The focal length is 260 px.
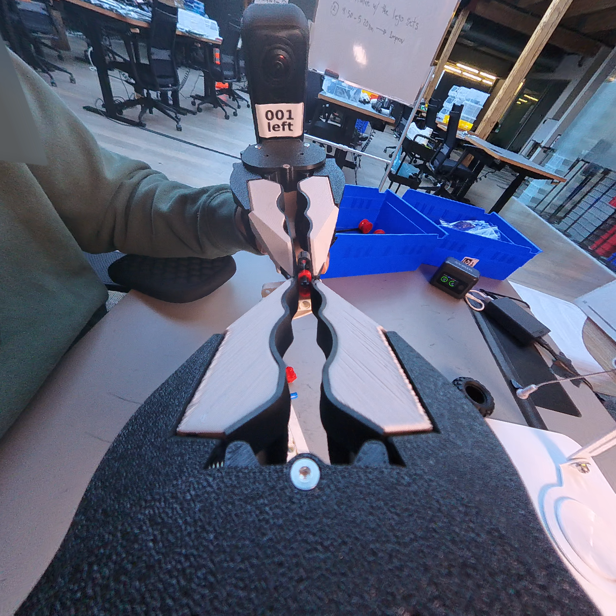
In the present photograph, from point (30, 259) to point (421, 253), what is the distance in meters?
0.590

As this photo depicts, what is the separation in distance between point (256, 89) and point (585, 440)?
58.0 centimetres

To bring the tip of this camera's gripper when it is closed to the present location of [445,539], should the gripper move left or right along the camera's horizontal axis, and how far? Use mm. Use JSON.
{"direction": "right", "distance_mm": 23}

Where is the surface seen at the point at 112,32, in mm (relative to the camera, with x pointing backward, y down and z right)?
(-2392, -2552, -1813)

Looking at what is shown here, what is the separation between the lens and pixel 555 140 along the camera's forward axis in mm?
4959

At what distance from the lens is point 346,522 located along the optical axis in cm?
4.5

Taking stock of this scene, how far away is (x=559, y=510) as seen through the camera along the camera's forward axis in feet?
0.898

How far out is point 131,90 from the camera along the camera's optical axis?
333.6cm

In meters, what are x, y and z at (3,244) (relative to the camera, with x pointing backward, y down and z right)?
(-0.232, -0.057, -0.274)

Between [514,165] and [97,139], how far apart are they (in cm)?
400.4

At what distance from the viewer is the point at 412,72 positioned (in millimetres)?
1908

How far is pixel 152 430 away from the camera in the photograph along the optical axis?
0.208 feet

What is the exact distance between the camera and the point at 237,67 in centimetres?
389.7

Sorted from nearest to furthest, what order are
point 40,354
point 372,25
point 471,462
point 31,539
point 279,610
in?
point 279,610 → point 471,462 → point 31,539 → point 40,354 → point 372,25

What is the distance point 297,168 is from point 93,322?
1.030 ft

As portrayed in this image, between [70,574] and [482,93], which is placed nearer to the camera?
[70,574]

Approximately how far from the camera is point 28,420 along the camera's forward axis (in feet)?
0.739

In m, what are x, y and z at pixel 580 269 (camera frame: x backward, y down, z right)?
(-3.090, -0.458, 3.255)

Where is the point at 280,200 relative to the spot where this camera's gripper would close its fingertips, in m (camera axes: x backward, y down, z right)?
(-0.043, -0.067, -0.021)

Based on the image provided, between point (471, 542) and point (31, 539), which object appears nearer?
point (471, 542)

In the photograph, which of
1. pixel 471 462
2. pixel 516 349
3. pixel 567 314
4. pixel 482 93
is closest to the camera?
pixel 471 462

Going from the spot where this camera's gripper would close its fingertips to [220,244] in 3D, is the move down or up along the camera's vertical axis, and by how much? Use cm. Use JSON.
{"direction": "up", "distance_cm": 7.0}

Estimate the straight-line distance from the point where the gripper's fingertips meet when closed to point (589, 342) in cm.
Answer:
31.1

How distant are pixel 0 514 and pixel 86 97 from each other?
4450mm

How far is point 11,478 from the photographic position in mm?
198

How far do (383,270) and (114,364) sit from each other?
0.472m
